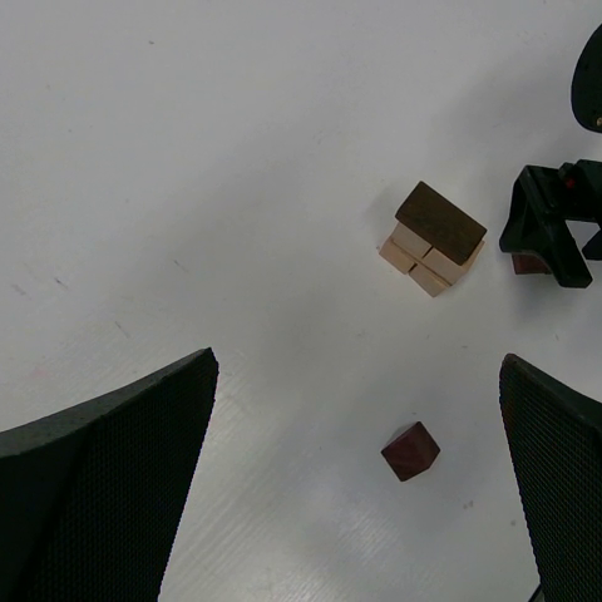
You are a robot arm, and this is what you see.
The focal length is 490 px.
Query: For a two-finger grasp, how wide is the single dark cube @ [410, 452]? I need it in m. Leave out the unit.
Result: 0.040
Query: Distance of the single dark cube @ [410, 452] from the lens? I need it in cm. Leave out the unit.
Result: 38.1
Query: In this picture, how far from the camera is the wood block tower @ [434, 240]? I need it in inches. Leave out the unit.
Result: 13.7
